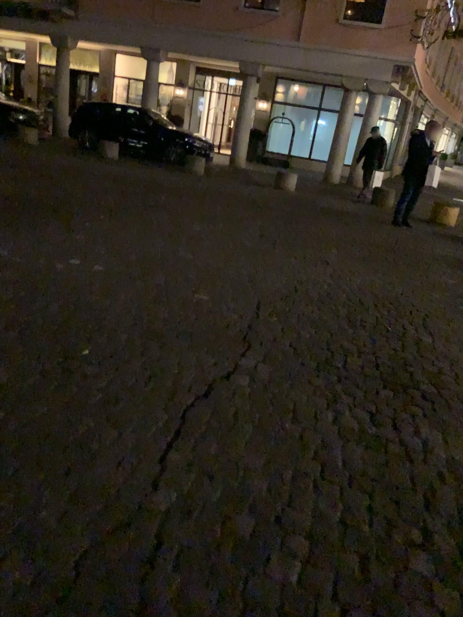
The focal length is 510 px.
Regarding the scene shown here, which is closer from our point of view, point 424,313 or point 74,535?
point 74,535

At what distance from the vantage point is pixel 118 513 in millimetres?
1590

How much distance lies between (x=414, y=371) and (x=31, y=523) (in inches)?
90.8

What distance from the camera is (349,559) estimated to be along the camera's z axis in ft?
5.17

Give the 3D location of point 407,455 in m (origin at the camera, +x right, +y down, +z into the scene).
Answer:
(0.75, 0.65, 2.18)

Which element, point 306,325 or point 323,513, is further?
point 306,325

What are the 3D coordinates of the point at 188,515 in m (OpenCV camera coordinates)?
(-0.14, 0.68, 1.63)

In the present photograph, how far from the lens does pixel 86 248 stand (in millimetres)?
4266

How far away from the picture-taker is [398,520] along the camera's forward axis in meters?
1.78

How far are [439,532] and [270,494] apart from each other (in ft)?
1.92

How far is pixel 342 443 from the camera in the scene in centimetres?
218

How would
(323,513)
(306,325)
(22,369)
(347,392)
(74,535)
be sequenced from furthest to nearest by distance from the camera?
1. (306,325)
2. (347,392)
3. (22,369)
4. (323,513)
5. (74,535)

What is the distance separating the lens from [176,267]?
4.20m

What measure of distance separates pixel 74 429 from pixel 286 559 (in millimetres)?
915

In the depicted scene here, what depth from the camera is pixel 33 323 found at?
275cm

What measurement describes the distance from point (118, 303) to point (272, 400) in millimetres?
1285

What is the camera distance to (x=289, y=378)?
267cm

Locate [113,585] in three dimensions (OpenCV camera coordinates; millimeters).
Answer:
(-309, 750, 1354)

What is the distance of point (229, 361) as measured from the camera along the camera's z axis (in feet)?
8.98

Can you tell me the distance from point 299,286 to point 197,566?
9.87 feet

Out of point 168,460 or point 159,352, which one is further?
point 159,352

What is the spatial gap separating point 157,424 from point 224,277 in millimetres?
2224

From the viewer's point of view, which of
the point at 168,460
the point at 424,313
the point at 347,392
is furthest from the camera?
the point at 424,313
